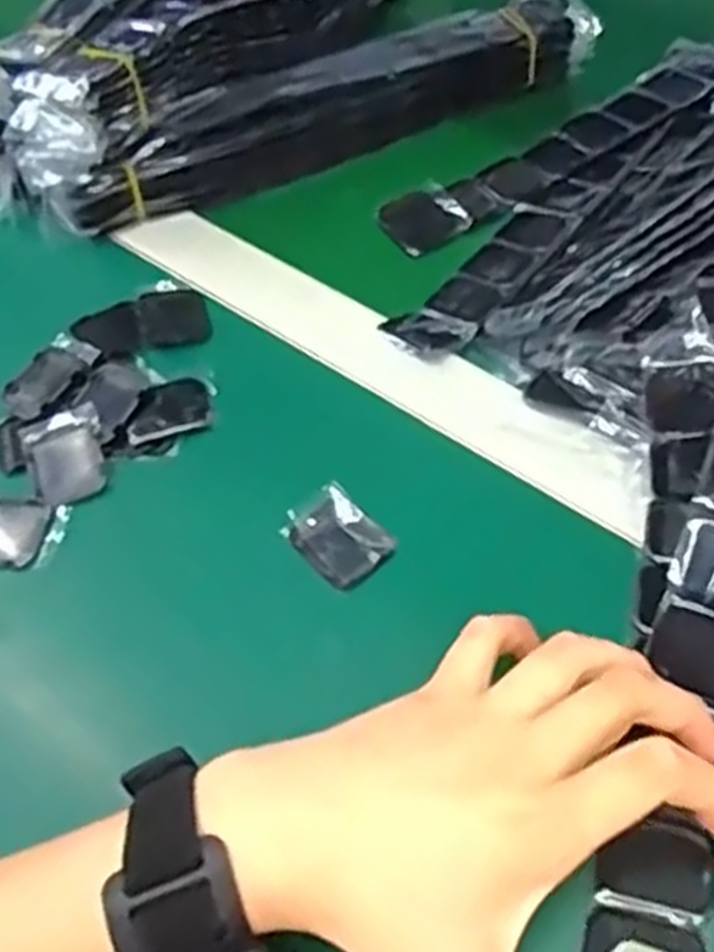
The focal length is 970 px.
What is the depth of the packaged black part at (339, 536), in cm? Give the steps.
Endpoints: (302, 504), (374, 573)
Real size ≈ 4.3 cm
Size in pixels = √((374 − 302)² + (573 − 504)²) = 100 px
Distance = focal length × real size ÷ size in pixels = 970 × 4.3 ÷ 100 = 41.7 cm
